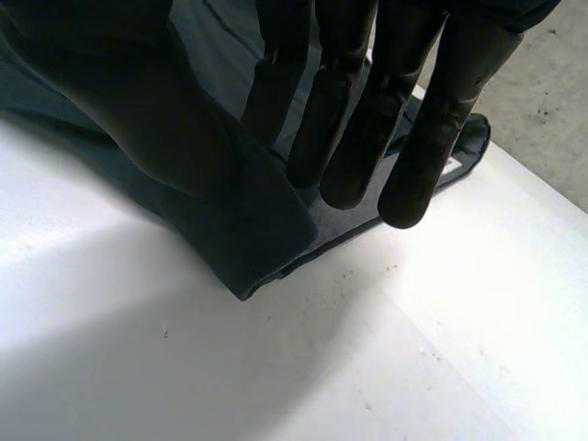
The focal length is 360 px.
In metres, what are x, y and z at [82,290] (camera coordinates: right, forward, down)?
(-0.137, 0.236, 0.048)

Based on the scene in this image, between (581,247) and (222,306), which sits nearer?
(222,306)

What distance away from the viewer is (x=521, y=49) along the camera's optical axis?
558 mm

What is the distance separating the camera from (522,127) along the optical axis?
0.577 metres

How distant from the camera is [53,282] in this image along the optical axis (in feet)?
0.764

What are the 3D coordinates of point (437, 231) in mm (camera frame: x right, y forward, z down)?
(161, 395, 15)

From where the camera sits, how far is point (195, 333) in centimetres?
24.5

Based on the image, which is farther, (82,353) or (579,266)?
(579,266)

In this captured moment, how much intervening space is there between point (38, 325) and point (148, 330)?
6.3 cm

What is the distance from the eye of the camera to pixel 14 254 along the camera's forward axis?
0.235 m

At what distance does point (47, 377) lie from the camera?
204 mm

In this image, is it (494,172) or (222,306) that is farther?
(494,172)

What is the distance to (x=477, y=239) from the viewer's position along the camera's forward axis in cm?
41.1

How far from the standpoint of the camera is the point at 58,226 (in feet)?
0.835

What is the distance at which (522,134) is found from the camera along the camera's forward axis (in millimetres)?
579

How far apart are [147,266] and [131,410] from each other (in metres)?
0.093

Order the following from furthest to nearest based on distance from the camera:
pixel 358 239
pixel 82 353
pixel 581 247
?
pixel 581 247 → pixel 358 239 → pixel 82 353

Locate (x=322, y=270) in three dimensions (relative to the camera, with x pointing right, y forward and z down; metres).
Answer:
(0.027, 0.309, 0.045)

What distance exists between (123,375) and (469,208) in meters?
0.405

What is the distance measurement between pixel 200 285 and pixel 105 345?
0.072m

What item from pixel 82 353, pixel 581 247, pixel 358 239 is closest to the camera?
pixel 82 353

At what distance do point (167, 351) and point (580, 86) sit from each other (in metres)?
0.641

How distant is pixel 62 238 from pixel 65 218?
0.017m
